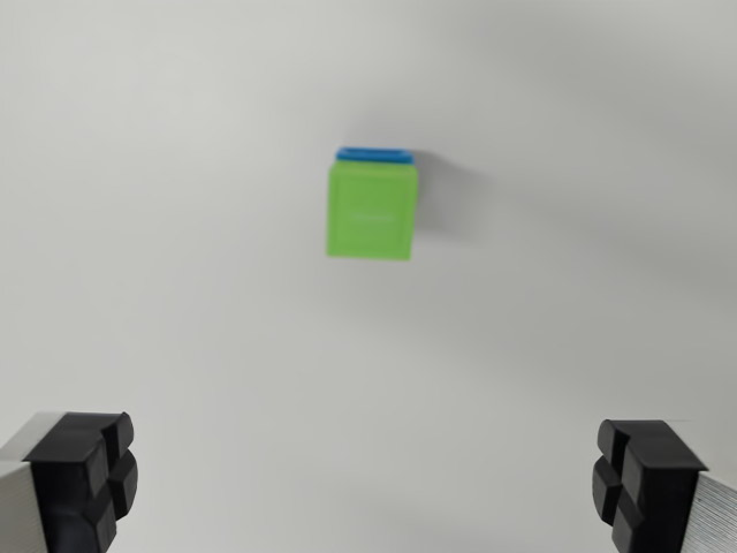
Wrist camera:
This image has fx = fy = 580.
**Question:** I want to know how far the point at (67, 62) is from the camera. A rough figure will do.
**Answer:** Approximately 17 inches.

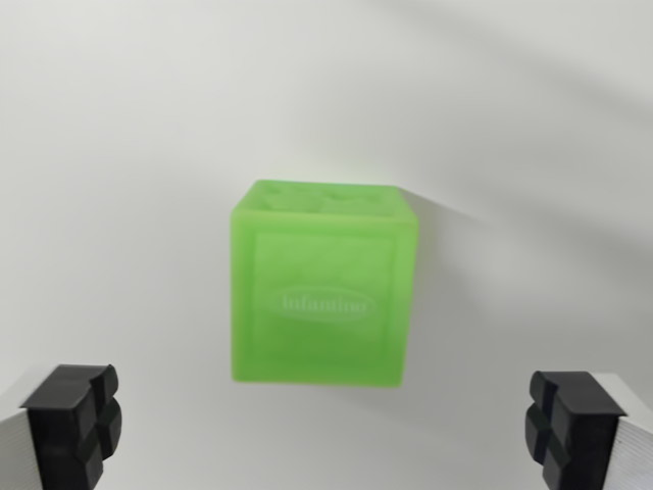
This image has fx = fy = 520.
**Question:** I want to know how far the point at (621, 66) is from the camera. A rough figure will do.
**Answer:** Approximately 7 inches.

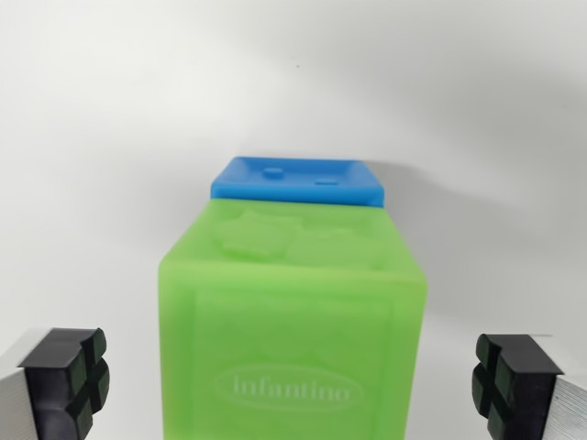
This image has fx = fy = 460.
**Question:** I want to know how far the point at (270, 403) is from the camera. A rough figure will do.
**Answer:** Approximately 4 inches.

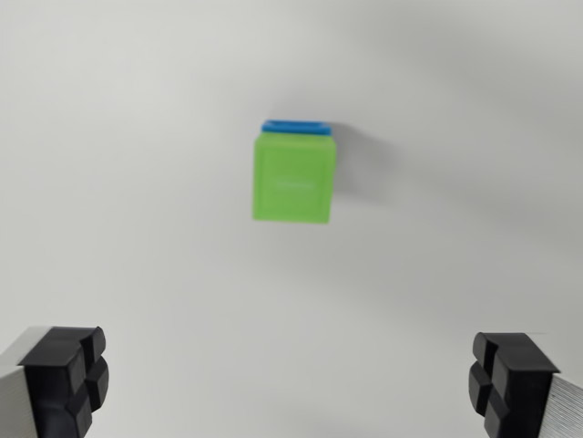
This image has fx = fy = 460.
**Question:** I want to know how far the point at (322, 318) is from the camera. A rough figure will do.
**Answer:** Approximately 18 inches.

